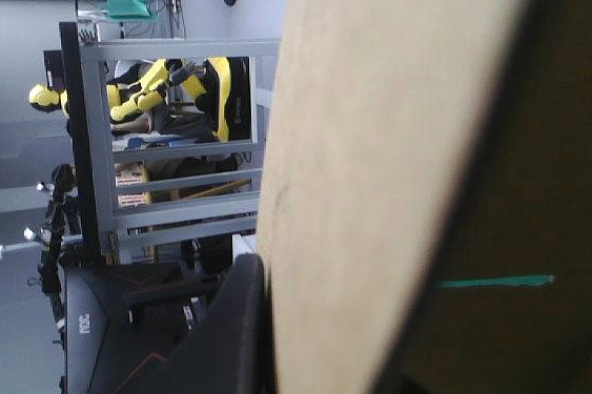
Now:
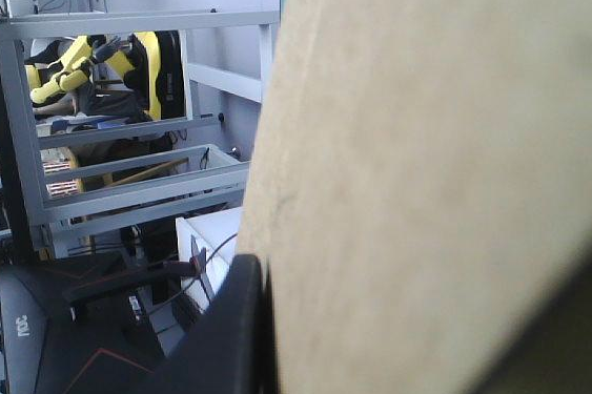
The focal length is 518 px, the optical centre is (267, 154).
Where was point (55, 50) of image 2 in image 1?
[136, 73]
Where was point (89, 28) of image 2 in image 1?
[167, 53]
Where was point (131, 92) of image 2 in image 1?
[202, 115]
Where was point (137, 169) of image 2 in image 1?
[202, 187]
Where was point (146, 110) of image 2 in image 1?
[215, 132]
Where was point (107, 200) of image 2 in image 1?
[172, 212]
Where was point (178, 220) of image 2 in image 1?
[234, 236]
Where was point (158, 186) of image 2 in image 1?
[219, 203]
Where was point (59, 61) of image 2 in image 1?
[138, 82]
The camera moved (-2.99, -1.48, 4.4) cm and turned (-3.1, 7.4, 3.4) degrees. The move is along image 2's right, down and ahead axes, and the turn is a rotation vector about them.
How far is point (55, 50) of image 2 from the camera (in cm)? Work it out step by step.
In image 1: (136, 73)
Lens distortion: small
Without the rotation = (136, 73) rotated by (3.1, -7.4, -3.4) degrees = (55, 50)
Shift in x = 55 - 55 = 0 px, too small to triangulate
Depth ≈ 336.6 cm
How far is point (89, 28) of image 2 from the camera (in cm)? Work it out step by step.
In image 1: (167, 53)
Lens distortion: small
Without the rotation = (167, 53) rotated by (3.1, -7.4, -3.4) degrees = (87, 28)
Shift in x = 87 - 89 = -2 px, too small to triangulate
Depth ≈ 159.9 cm
